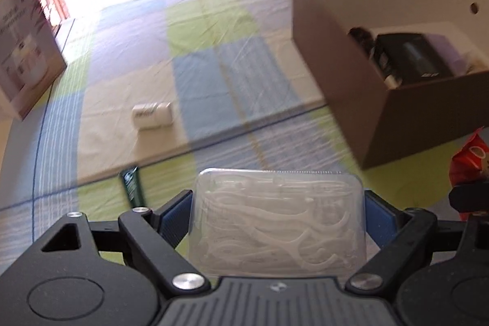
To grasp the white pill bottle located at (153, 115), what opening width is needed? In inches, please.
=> 1 in.
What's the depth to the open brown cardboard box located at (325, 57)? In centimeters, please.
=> 33 cm.
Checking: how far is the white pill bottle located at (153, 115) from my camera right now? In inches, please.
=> 13 in.
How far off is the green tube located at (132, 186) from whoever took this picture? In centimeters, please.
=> 29 cm.
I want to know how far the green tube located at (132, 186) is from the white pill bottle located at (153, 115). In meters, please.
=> 0.08 m.
